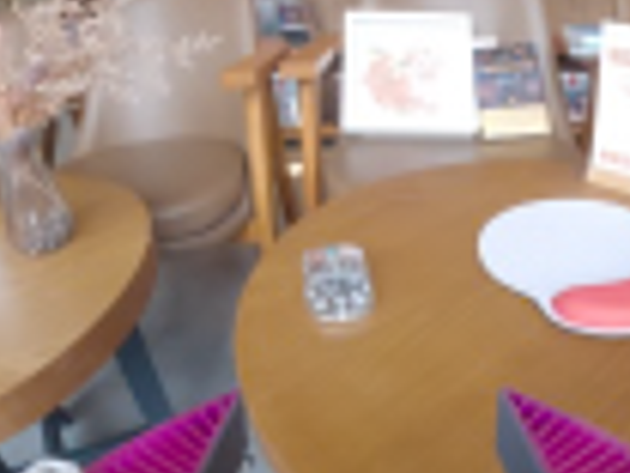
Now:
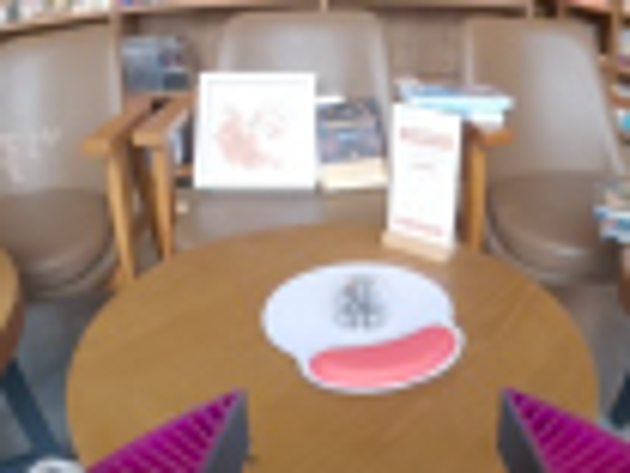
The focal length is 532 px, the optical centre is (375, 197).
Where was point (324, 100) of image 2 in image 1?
[479, 42]
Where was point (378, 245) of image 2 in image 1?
[582, 182]
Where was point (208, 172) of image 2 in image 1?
[358, 116]
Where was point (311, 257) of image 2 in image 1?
[514, 193]
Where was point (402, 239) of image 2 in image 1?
[608, 176]
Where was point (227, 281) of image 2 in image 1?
[422, 217]
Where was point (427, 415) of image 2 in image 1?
out of view
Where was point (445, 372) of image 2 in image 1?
out of view
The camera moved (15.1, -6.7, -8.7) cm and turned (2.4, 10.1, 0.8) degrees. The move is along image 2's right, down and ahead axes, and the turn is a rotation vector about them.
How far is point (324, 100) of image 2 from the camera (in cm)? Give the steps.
Match in image 1: (479, 42)
Lens distortion: too large to triangulate
Estimated depth ≈ 130.6 cm
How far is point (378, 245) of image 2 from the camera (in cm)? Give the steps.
Match in image 1: (582, 182)
Lens distortion: too large to triangulate
Estimated depth ≈ 81.6 cm
